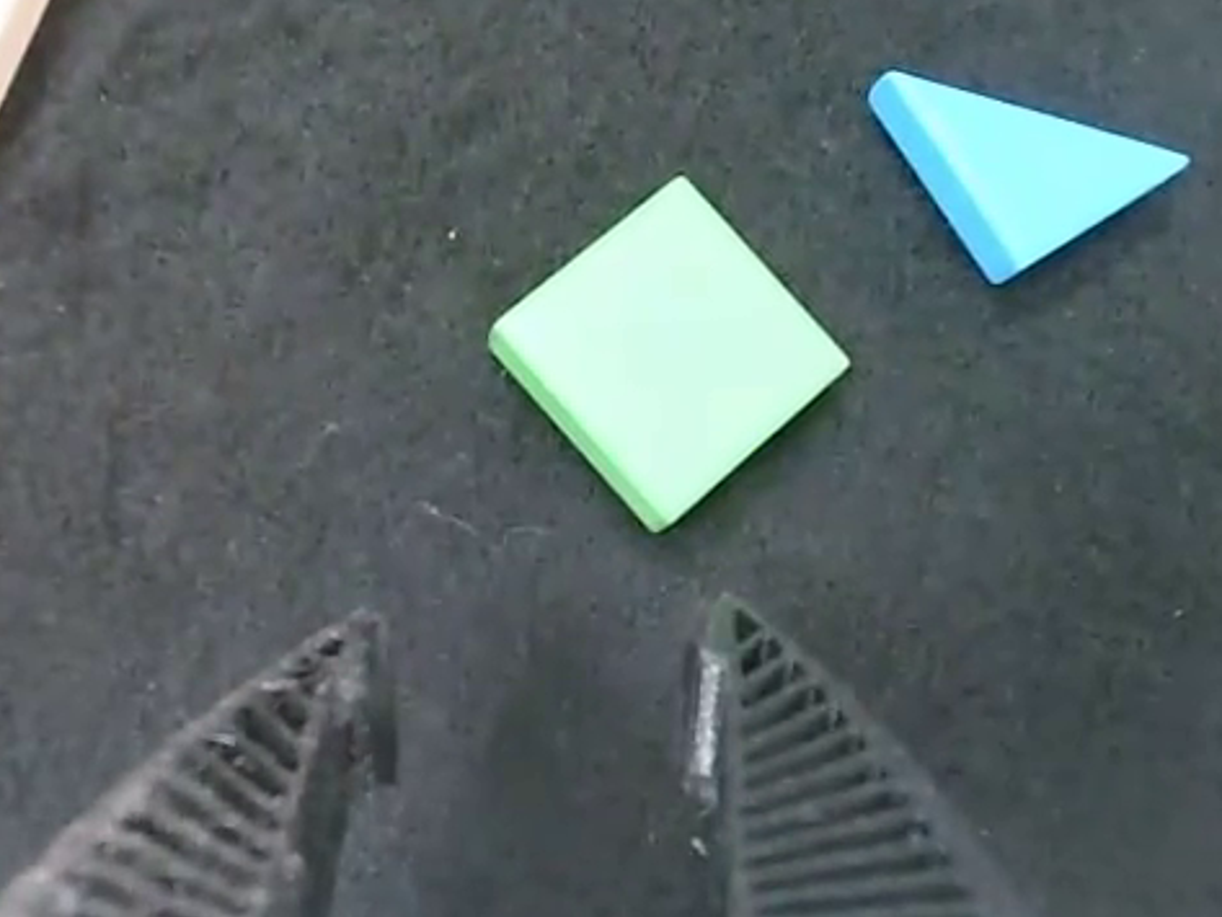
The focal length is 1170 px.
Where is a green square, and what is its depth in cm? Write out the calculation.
Position in the image: (667, 352)
Edge pixels: (579, 253), (754, 450)
Apparent size = √((754 - 579)² + (450 - 253)²) = 264 px
Physical size ≈ 3.5 cm
Depth = focal length × physical size / apparent size = 1170 × 3.5 / 264 = 15.5 cm
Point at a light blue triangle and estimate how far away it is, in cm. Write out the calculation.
Position in the image: (1021, 151)
Edge pixels: (985, 278), (1034, 112)
Apparent size = √((1034 - 985)² + (278 - 112)²) = 173 px
Physical size ≈ 2.5 cm
Depth = focal length × physical size / apparent size = 1170 × 2.5 / 173 = 16.9 cm
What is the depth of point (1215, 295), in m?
0.177
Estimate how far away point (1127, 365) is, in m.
0.174
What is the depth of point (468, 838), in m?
0.152
